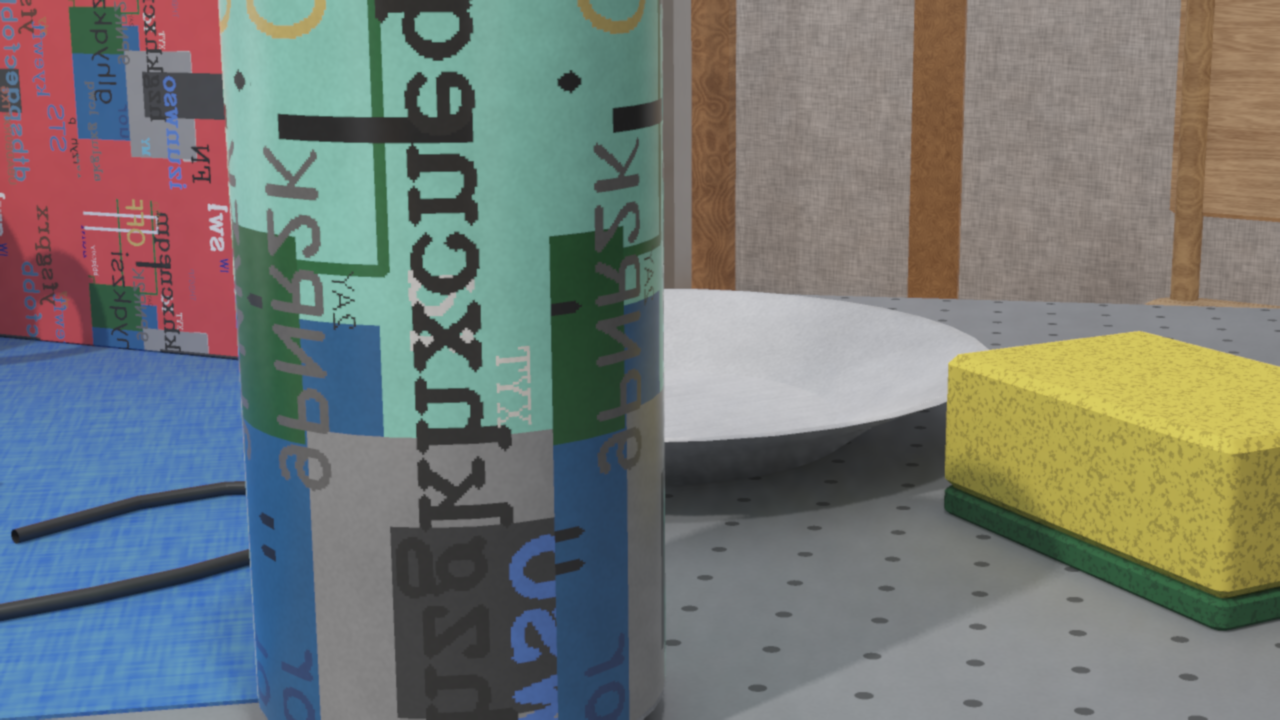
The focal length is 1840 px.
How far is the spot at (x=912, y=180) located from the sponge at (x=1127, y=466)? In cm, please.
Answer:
203.3 centimetres
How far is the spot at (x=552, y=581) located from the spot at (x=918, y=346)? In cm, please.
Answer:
24.7 centimetres
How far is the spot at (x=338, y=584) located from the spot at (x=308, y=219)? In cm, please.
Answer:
5.3 centimetres
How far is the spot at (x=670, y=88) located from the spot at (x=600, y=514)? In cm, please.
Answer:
279.1 centimetres
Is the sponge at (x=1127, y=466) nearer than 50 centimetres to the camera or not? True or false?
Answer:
true
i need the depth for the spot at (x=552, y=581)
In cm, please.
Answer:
26.8 centimetres
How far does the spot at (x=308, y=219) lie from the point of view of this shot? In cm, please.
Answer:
25.6 centimetres
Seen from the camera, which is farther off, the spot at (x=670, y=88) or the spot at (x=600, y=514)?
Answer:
the spot at (x=670, y=88)
